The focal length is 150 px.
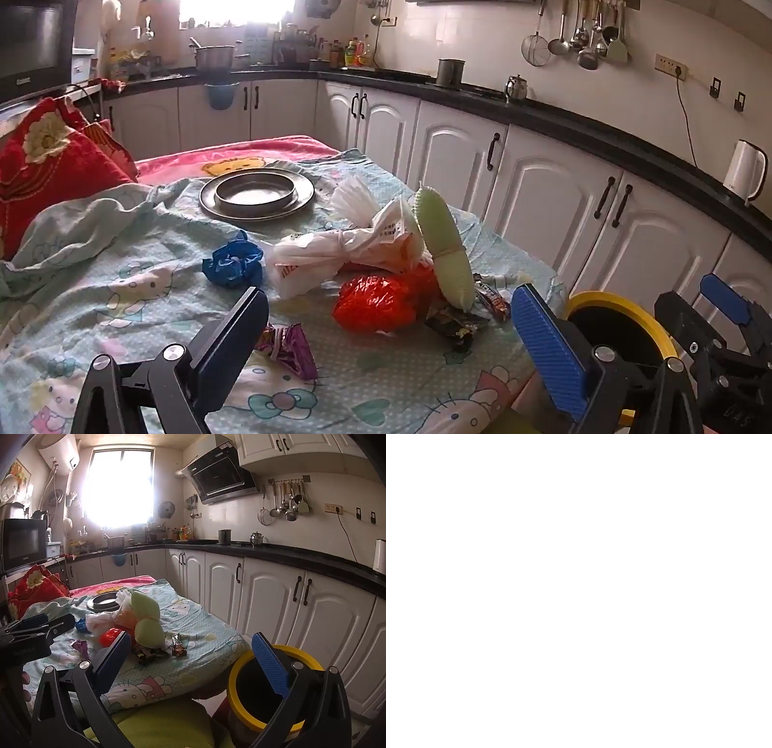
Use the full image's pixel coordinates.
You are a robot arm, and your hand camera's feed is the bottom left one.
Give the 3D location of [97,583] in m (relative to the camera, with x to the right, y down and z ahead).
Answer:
(-1.110, -0.102, 1.484)

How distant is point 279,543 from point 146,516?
1.957m

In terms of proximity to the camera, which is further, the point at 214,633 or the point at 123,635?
the point at 214,633

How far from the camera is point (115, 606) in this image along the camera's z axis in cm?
48.2

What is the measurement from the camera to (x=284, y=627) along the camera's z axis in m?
0.677

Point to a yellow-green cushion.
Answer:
(164, 724)

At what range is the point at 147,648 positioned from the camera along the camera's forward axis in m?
0.287

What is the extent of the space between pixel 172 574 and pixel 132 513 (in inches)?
48.26

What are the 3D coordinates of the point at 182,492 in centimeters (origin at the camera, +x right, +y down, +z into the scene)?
(-17.8, -177.6, 219.7)

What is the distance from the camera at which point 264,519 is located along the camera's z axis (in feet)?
3.738

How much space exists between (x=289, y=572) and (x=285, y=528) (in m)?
0.696

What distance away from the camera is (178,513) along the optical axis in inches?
89.67

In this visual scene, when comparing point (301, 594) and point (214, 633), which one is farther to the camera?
point (301, 594)

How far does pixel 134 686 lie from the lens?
214mm

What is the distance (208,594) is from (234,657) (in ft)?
3.131

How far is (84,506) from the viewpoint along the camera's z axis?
4.874ft

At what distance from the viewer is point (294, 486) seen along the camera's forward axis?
768mm

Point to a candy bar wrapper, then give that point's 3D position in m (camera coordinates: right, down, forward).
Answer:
(178,647), at (-0.030, 0.119, 0.310)

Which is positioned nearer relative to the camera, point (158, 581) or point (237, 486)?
point (158, 581)
